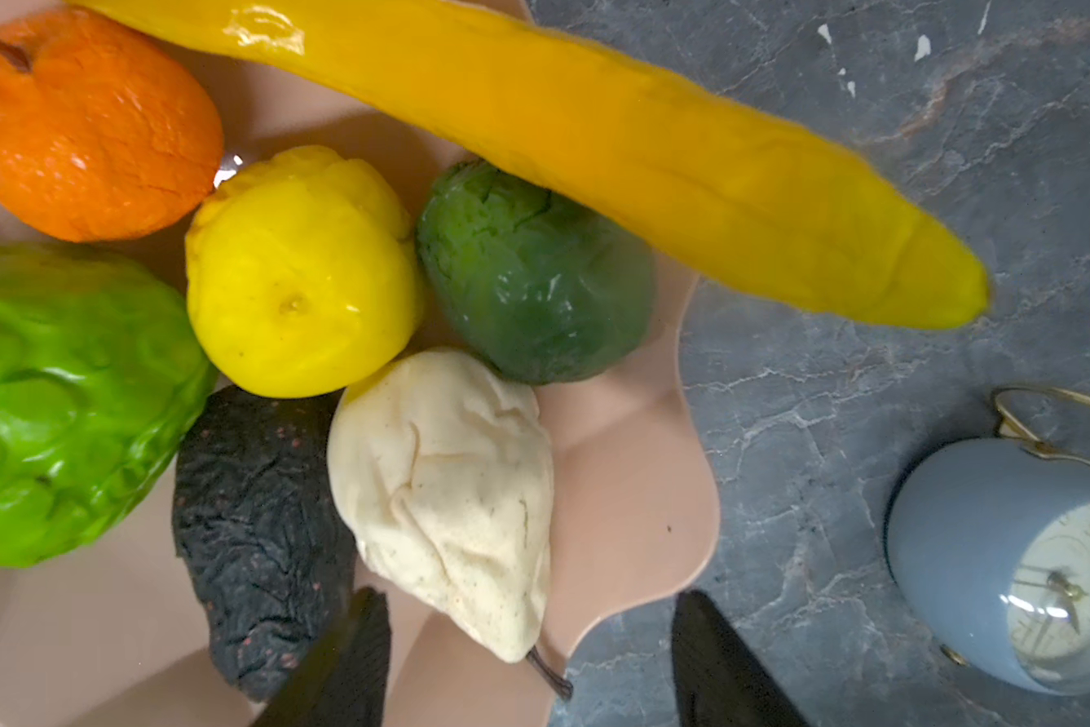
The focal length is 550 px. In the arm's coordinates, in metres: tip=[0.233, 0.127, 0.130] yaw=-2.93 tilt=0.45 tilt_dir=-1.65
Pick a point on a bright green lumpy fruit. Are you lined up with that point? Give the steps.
Bright green lumpy fruit: at (6, 405)
Where the gripper would land: (502, 501)
Gap right in the picture ~ -0.103 m
Gap up in the picture ~ 0.030 m
Picture right, in the arm's axes = (cos(yaw), sin(yaw)) = (cos(-2.93), sin(-2.93)) = (-0.978, -0.210)
Picture up, in the arm's axes = (-sin(yaw), cos(yaw)) = (0.210, -0.978)
Move = gap right * picture right + gap up * picture up = -0.103 * (-0.978, -0.210) + 0.030 * (0.210, -0.978) = (0.107, -0.008) m
Target = tip + move = (0.233, 0.127) + (0.107, -0.008) = (0.340, 0.119) m
Distance to move = sqrt(0.107**2 + (-0.008)**2) = 0.107 m
Lined up (within 0.02 m)? 0.107 >= 0.02, so no
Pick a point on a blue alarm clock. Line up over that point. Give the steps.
Blue alarm clock: at (1030, 556)
Where the gripper would land: (502, 501)
Gap right in the picture ~ 0.195 m
Gap up in the picture ~ -0.039 m
Picture right, in the arm's axes = (cos(yaw), sin(yaw)) = (cos(-2.93), sin(-2.93)) = (-0.978, -0.210)
Picture up, in the arm's axes = (-sin(yaw), cos(yaw)) = (0.210, -0.978)
Move = gap right * picture right + gap up * picture up = 0.195 * (-0.978, -0.210) + (-0.039) * (0.210, -0.978) = (-0.199, -0.003) m
Target = tip + move = (0.233, 0.127) + (-0.199, -0.003) = (0.034, 0.124) m
Distance to move = sqrt((-0.199)**2 + (-0.003)**2) = 0.199 m
Already lined up (within 0.02 m)? 0.199 >= 0.02, so no
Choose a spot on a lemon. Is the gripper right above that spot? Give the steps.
Lemon: at (301, 272)
Where the gripper would land: (502, 501)
Gap right in the picture ~ -0.050 m
Gap up in the picture ~ 0.056 m
Picture right, in the arm's axes = (cos(yaw), sin(yaw)) = (cos(-2.93), sin(-2.93)) = (-0.978, -0.210)
Picture up, in the arm's axes = (-sin(yaw), cos(yaw)) = (0.210, -0.978)
Move = gap right * picture right + gap up * picture up = -0.050 * (-0.978, -0.210) + 0.056 * (0.210, -0.978) = (0.061, -0.044) m
Target = tip + move = (0.233, 0.127) + (0.061, -0.044) = (0.294, 0.083) m
Distance to move = sqrt(0.061**2 + (-0.044)**2) = 0.075 m
Lined up (within 0.02 m)? 0.075 >= 0.02, so no
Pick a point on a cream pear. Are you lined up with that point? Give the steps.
Cream pear: at (454, 489)
Where the gripper would land: (502, 501)
Gap right in the picture ~ -0.012 m
Gap up in the picture ~ 0.005 m
Picture right, in the arm's axes = (cos(yaw), sin(yaw)) = (cos(-2.93), sin(-2.93)) = (-0.978, -0.210)
Picture up, in the arm's axes = (-sin(yaw), cos(yaw)) = (0.210, -0.978)
Move = gap right * picture right + gap up * picture up = -0.012 * (-0.978, -0.210) + 0.005 * (0.210, -0.978) = (0.013, -0.002) m
Target = tip + move = (0.233, 0.127) + (0.013, -0.002) = (0.246, 0.125) m
Distance to move = sqrt(0.013**2 + (-0.002)**2) = 0.013 m
Lined up (within 0.02 m)? 0.013 < 0.02, so yes
